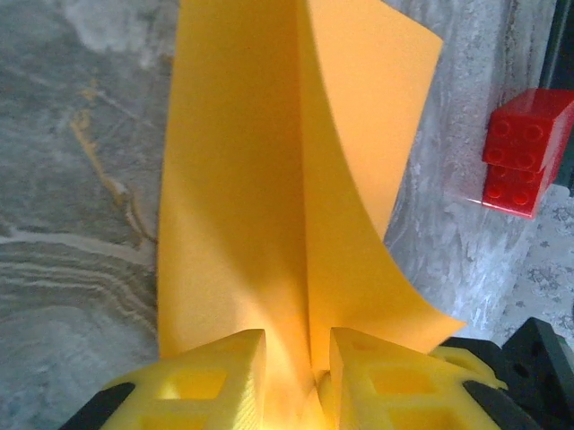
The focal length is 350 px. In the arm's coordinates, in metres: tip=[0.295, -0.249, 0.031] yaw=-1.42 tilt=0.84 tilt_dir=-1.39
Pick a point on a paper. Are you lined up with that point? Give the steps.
Paper: at (272, 246)
Where the gripper would land, going straight down: (258, 322)
Error right in the picture ≈ 0.007 m
Error up in the picture ≈ 0.023 m
Picture right, in the arm's axes = (cos(yaw), sin(yaw)) = (cos(-1.42), sin(-1.42)) = (0.150, -0.989)
Picture up, in the arm's axes = (-sin(yaw), cos(yaw)) = (0.989, 0.150)
Move = error right · picture right + error up · picture up = 0.007 · (0.150, -0.989) + 0.023 · (0.989, 0.150) = (0.024, -0.003) m
New position = tip + move = (0.295, -0.249) + (0.024, -0.003) = (0.319, -0.252) m
Length of the move = √(0.024² + (-0.003)²) = 0.024 m
Lined up (within 0.02 m)? 0.024 ≥ 0.02, so no
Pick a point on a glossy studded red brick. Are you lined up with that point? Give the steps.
Glossy studded red brick: at (529, 127)
Where the gripper would land, going straight down: (258, 322)
Error right in the picture ≈ 0.181 m
Error up in the picture ≈ 0.034 m
Picture right, in the arm's axes = (cos(yaw), sin(yaw)) = (cos(-1.42), sin(-1.42)) = (0.150, -0.989)
Picture up, in the arm's axes = (-sin(yaw), cos(yaw)) = (0.989, 0.150)
Move = error right · picture right + error up · picture up = 0.181 · (0.150, -0.989) + 0.034 · (0.989, 0.150) = (0.061, -0.174) m
New position = tip + move = (0.295, -0.249) + (0.061, -0.174) = (0.356, -0.423) m
Length of the move = √(0.061² + (-0.174)²) = 0.184 m
Lined up (within 0.02 m)? 0.184 ≥ 0.02, so no
